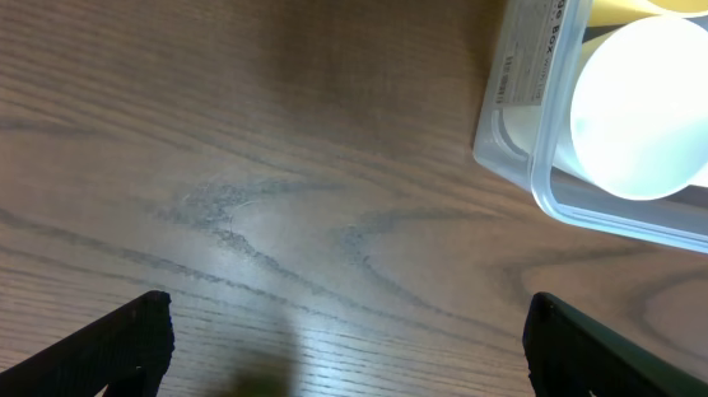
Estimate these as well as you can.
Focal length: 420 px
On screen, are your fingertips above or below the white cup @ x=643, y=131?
The fingertips appear below the white cup @ x=643, y=131 in the frame.

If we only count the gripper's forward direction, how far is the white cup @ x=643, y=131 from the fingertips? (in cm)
About 10.3 cm, forward only.

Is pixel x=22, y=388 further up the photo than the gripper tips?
No.

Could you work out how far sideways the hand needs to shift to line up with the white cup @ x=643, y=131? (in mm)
Looks like 135 mm right.

